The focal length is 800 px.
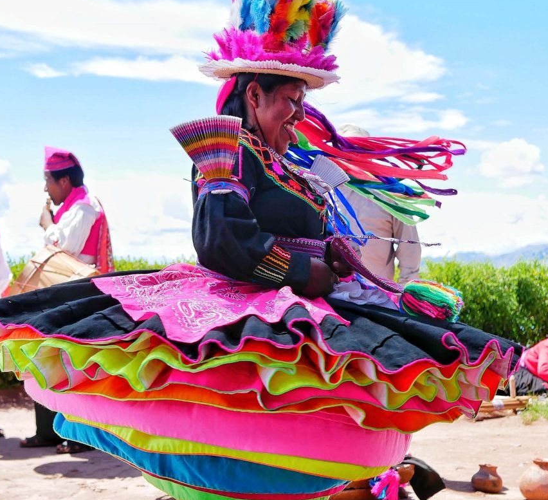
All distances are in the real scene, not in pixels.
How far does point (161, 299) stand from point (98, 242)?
154 inches

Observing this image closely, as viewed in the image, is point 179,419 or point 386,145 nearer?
point 179,419

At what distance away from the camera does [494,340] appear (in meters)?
2.25

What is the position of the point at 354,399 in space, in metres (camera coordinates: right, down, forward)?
(0.22, 0.40, 2.13)

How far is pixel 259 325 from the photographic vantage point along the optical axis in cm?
212

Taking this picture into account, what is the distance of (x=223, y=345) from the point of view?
2.04 m

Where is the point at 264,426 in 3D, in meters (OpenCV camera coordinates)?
(-0.03, 0.48, 2.17)

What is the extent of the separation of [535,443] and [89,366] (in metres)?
5.83

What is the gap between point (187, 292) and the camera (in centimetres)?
243

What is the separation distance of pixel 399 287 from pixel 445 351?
63 cm

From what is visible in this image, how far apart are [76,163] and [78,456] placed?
234cm

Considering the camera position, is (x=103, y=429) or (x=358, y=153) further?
(x=358, y=153)

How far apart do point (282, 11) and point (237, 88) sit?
0.30 meters

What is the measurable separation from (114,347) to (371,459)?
0.82 meters

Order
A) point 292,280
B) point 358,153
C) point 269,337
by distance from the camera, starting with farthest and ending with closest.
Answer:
point 358,153
point 292,280
point 269,337

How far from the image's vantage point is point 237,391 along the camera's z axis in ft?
6.76

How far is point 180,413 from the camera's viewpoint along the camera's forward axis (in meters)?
2.18

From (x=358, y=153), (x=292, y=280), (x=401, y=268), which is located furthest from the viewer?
(x=401, y=268)

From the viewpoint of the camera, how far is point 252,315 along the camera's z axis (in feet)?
7.18

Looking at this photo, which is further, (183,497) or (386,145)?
(386,145)

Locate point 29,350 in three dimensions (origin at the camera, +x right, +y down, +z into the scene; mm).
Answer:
(-685, 282, 2239)

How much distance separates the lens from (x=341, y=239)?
2.81 meters

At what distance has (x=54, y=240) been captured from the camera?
6088 mm
